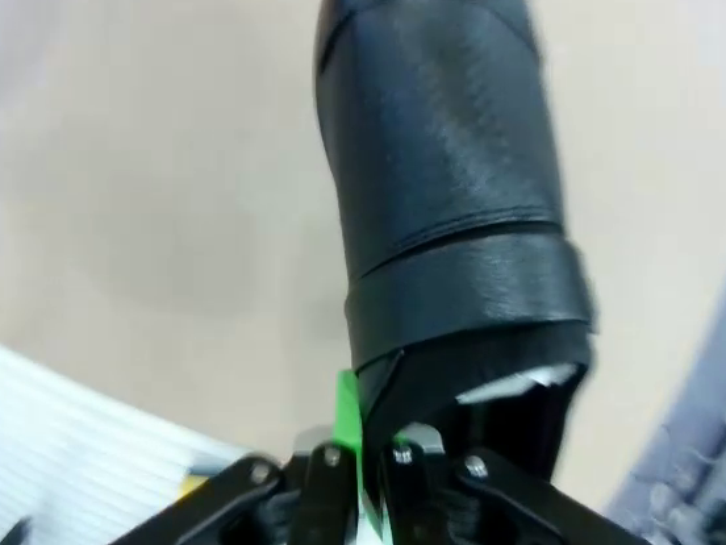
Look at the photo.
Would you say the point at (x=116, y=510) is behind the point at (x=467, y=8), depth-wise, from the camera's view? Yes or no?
yes
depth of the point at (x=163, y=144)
30.1 cm
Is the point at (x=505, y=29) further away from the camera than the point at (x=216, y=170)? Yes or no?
no
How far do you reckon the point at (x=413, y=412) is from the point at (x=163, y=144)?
27.2 cm
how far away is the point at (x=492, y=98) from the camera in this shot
11.5 cm
